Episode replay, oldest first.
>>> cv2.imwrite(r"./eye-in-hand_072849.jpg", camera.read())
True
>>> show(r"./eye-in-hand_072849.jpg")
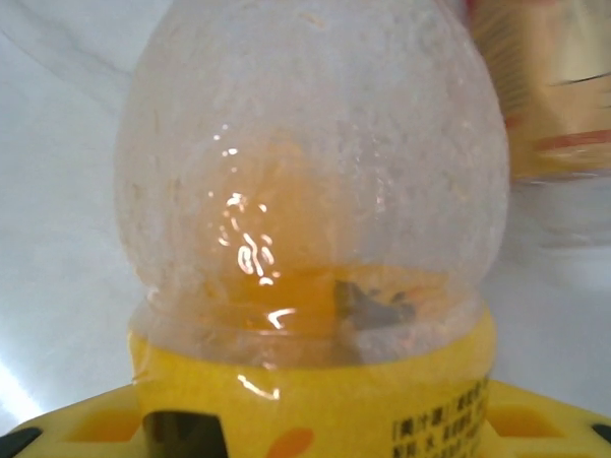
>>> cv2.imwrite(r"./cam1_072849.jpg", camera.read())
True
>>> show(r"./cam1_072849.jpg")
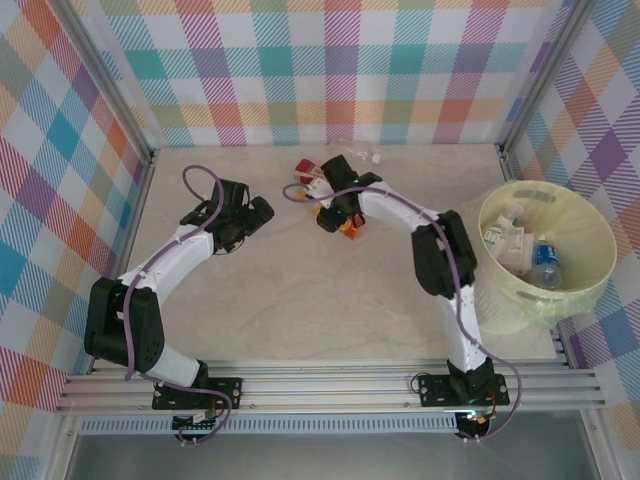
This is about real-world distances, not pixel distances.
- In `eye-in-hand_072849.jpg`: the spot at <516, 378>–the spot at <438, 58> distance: 15.6 cm
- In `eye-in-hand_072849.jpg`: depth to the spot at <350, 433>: 4.7 cm
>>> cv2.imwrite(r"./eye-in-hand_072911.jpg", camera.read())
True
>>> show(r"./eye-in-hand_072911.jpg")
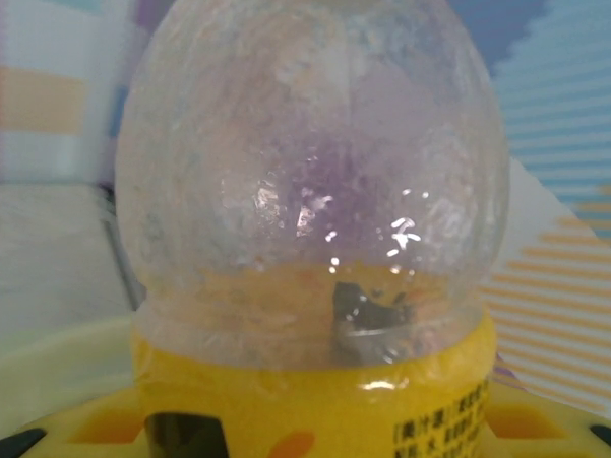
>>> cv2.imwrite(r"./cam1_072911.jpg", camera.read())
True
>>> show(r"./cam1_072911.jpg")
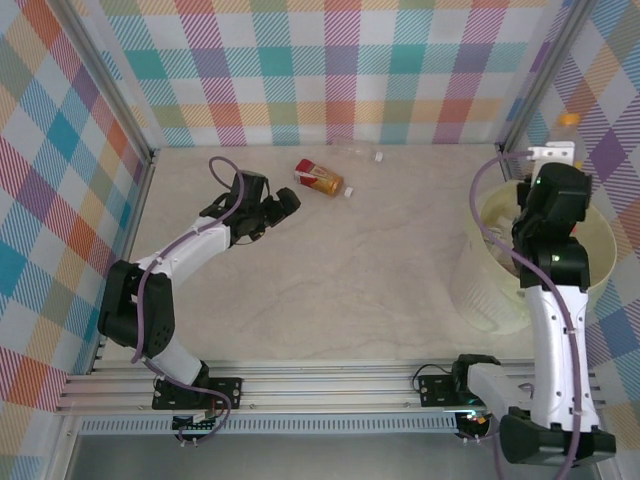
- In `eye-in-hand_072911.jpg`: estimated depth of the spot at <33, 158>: 55.9 cm
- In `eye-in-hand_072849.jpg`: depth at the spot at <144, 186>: 17.0 cm
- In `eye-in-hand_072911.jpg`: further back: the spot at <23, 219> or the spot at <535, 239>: the spot at <23, 219>
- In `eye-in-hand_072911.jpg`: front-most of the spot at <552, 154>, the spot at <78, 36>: the spot at <552, 154>
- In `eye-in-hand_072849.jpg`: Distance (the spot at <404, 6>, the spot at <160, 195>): 14.1 cm
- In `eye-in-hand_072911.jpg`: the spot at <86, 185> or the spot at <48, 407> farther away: the spot at <86, 185>
